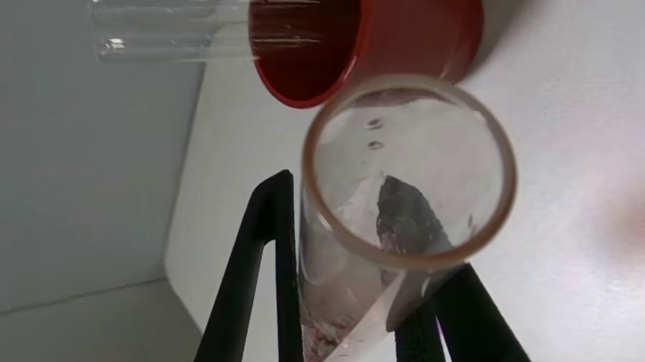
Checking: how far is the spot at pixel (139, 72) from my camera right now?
about 46 cm
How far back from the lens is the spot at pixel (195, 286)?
about 55 cm
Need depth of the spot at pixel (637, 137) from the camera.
about 24 cm
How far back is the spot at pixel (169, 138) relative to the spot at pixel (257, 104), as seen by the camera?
about 8 cm
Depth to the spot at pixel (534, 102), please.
about 28 cm
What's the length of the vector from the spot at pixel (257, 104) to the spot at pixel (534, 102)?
about 22 cm
